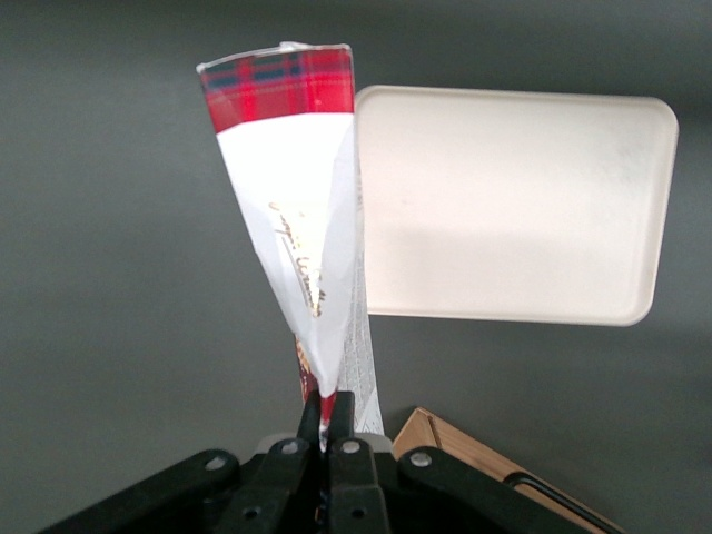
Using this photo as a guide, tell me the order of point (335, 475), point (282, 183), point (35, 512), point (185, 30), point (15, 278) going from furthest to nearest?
point (35, 512) > point (15, 278) > point (185, 30) > point (282, 183) > point (335, 475)

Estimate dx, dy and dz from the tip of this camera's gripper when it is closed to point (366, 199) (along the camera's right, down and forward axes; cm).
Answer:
(2.1, -13.8, 34.4)

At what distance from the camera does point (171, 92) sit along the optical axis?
1.628ft

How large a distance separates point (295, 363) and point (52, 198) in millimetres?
354

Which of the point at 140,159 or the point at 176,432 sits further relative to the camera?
the point at 176,432

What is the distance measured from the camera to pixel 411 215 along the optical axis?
51.1 cm

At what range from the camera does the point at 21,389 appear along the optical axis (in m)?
0.56

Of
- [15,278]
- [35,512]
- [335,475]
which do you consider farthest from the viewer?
[35,512]

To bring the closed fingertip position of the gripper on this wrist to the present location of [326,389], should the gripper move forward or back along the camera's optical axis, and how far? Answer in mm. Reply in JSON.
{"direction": "back", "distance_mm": 22}

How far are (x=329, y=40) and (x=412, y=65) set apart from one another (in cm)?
9.7

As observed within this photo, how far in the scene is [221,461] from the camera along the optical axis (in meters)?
0.11

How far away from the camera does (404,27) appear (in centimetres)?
48.3

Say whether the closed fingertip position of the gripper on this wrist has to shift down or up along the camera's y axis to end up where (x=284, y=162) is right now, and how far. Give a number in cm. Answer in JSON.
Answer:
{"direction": "up", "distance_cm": 8.5}

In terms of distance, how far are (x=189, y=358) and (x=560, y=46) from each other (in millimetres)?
578

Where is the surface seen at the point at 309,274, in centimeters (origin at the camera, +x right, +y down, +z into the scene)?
(-1.5, 0.0, 13.3)

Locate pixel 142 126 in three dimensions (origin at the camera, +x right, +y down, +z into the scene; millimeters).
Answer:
(-253, -172, 502)

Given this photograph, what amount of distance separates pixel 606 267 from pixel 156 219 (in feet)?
1.80

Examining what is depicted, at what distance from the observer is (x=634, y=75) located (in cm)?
48.9

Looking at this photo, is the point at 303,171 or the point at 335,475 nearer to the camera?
the point at 335,475

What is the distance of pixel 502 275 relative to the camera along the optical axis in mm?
521

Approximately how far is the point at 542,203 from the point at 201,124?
41.1cm

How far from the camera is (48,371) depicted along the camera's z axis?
21.66 inches

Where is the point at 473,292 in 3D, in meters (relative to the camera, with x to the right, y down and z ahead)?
(0.139, 0.023, 0.524)

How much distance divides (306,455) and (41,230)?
562mm

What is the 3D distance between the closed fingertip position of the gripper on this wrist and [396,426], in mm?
423

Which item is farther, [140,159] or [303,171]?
[140,159]

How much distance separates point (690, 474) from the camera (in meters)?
0.56
